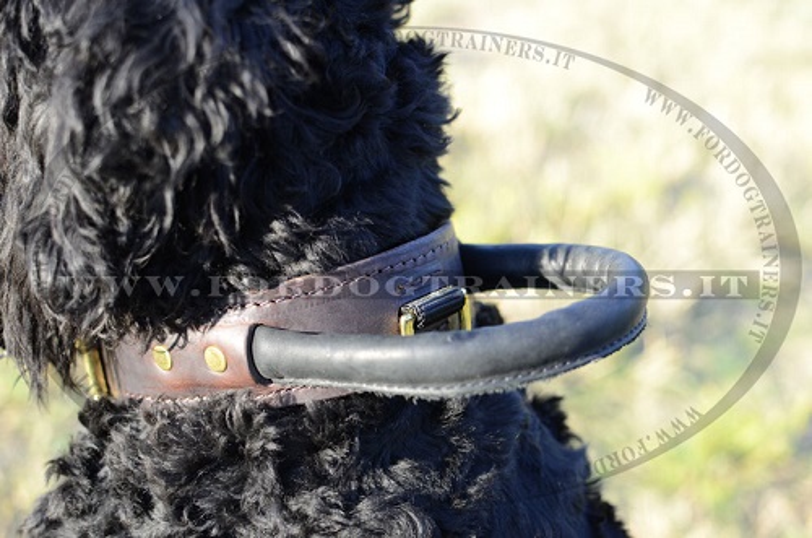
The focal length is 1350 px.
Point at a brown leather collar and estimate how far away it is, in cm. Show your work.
Pixel: (280, 308)
Endpoints: (98, 392), (458, 259)
Apparent size = sqrt((458 - 98)^2 + (392 - 259)^2) = 384 px
Real size ≈ 14.0 cm
Distance from the camera = focal length * real size / apparent size = 1350 * 14.0 / 384 = 49.2 cm
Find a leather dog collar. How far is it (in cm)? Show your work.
Pixel: (387, 308)
Endpoints: (90, 371), (645, 293)
Apparent size = sqrt((645 - 90)^2 + (371 - 293)^2) = 560 px
Real size ≈ 20.1 cm
Distance from the camera = focal length * real size / apparent size = 1350 * 20.1 / 560 = 48.5 cm
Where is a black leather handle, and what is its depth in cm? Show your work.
Pixel: (479, 345)
Endpoints: (259, 374), (645, 293)
Apparent size = sqrt((645 - 259)^2 + (374 - 293)^2) = 394 px
Real size ≈ 13.6 cm
Distance from the camera = focal length * real size / apparent size = 1350 * 13.6 / 394 = 46.6 cm
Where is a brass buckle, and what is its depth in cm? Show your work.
Pixel: (437, 312)
Endpoints: (398, 321), (471, 304)
Apparent size = sqrt((471 - 398)^2 + (321 - 304)^2) = 75 px
Real size ≈ 2.8 cm
Distance from the camera = focal length * real size / apparent size = 1350 * 2.8 / 75 = 50.4 cm
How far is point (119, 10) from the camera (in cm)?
44.7
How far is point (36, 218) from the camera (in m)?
0.473
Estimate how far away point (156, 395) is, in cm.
50.3
